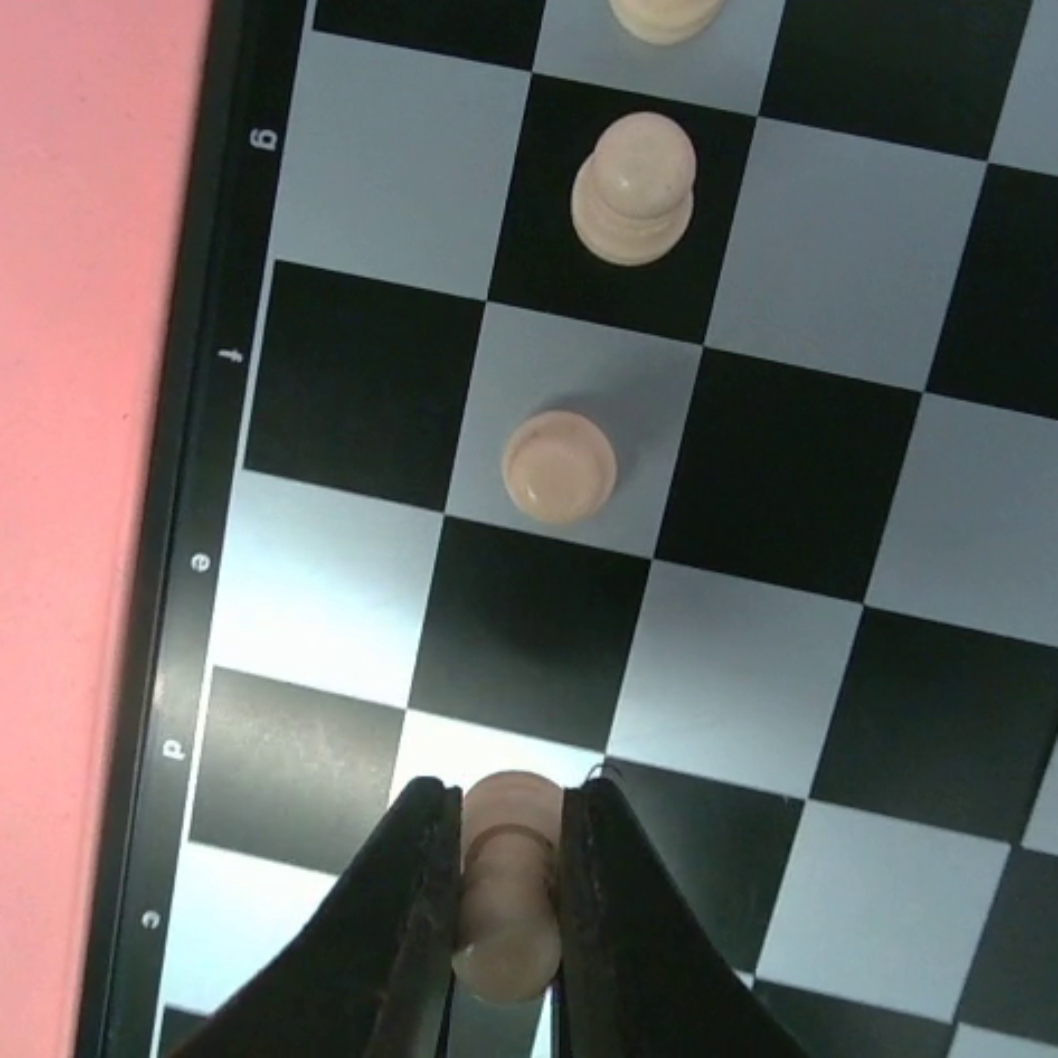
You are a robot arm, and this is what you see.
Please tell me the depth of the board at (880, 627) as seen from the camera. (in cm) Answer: 13
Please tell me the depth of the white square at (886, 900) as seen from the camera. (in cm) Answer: 14
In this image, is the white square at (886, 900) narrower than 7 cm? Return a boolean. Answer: true
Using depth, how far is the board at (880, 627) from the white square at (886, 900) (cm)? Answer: 4
